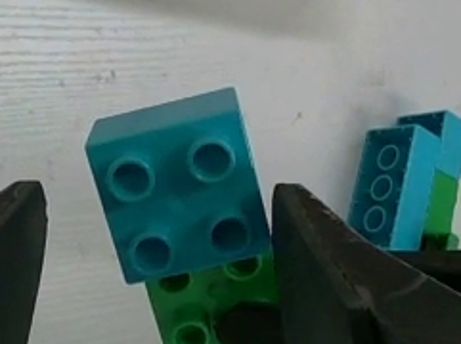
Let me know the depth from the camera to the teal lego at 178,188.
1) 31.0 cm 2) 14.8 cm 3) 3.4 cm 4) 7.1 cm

2

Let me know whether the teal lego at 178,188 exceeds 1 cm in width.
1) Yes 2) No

1

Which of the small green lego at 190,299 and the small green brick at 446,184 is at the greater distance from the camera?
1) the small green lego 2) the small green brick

2

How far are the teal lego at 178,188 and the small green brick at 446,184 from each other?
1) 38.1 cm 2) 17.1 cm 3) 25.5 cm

3

